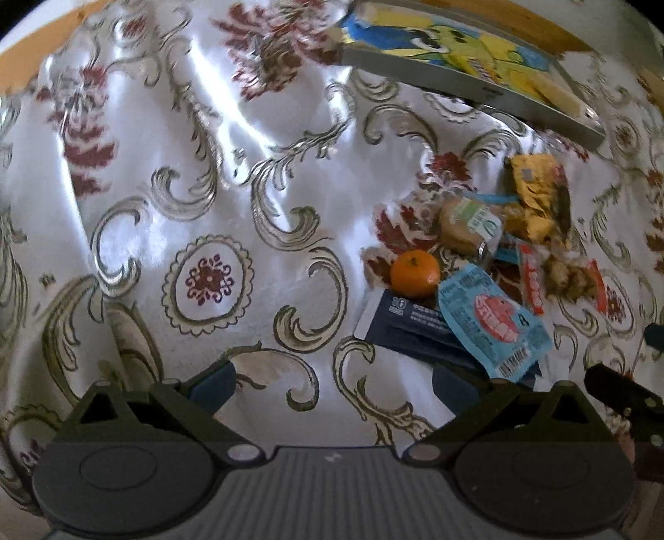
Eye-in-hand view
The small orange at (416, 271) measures 0.038 m across.
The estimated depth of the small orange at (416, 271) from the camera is 0.217 m.
